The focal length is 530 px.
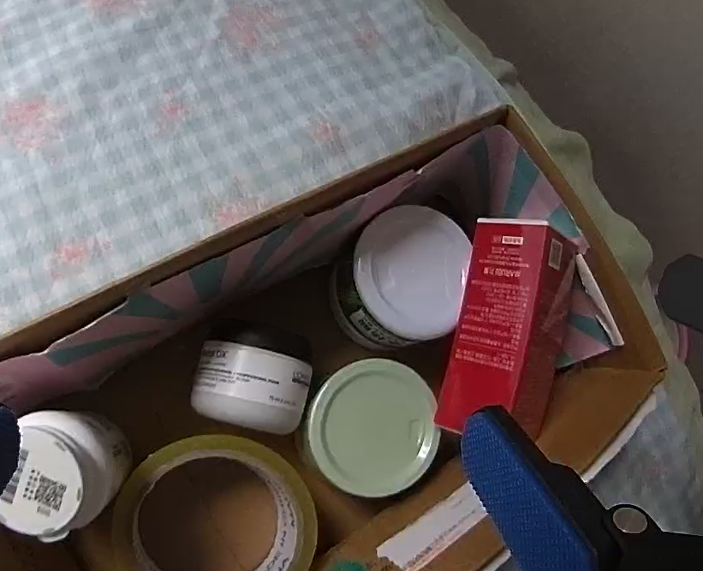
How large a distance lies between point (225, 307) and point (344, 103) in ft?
0.539

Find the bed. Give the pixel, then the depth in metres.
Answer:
[72,32], 0.300 metres

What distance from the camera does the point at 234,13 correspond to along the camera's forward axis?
343mm

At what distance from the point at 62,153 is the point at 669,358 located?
484 millimetres

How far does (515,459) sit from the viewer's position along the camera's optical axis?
96 millimetres

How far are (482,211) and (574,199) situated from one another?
6.9 centimetres

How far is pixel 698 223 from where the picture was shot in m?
0.481

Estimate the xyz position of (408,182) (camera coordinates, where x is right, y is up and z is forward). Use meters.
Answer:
(0.028, 0.048, 0.250)

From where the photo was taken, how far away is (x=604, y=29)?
18.29 inches

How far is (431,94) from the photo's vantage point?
36.0 cm

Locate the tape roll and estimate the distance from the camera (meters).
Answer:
(215, 529), 0.252 meters

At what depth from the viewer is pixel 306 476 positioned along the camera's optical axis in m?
0.274

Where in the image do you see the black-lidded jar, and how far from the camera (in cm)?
(253, 377), 22.9 cm

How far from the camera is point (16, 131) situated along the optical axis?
27.2 cm

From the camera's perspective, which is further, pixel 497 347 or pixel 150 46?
pixel 150 46

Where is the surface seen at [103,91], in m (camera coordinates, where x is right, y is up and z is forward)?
(-0.155, 0.126, 0.296)

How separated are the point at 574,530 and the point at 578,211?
21.1 centimetres

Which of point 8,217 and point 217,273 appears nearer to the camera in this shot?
point 217,273

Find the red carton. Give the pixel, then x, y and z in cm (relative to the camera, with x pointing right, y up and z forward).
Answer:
(504,336), at (7.2, -2.4, 23.9)

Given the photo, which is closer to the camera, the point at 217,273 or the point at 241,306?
the point at 217,273

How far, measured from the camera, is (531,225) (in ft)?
0.786
